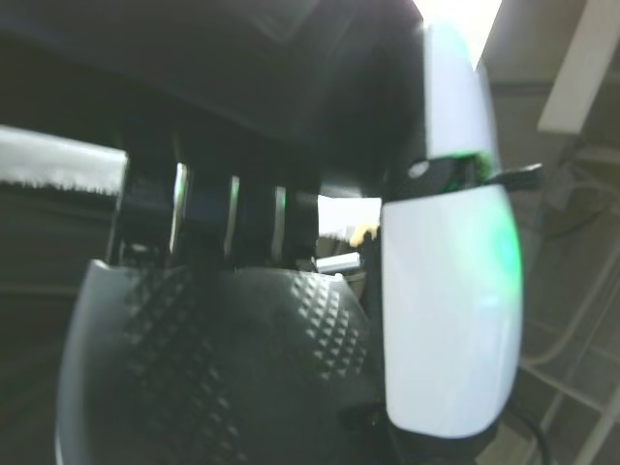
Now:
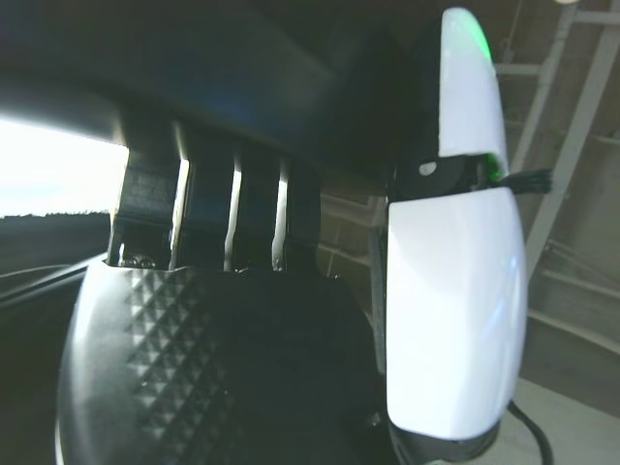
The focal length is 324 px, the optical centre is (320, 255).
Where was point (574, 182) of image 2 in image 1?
out of view
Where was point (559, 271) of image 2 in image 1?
out of view
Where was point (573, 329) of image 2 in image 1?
out of view
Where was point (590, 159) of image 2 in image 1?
out of view
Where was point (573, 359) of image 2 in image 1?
out of view
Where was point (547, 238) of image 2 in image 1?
out of view
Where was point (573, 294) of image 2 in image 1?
out of view
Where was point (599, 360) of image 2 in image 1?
out of view
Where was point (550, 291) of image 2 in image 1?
out of view
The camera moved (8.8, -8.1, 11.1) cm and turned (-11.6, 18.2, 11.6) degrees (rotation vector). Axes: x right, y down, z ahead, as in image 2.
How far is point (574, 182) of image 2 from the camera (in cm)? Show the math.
Match in image 1: out of view, so can't triangulate
Depth by eye ≈ 186.7 cm
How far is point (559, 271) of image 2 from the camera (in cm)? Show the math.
Match in image 1: out of view, so can't triangulate
Depth by eye ≈ 205.8 cm
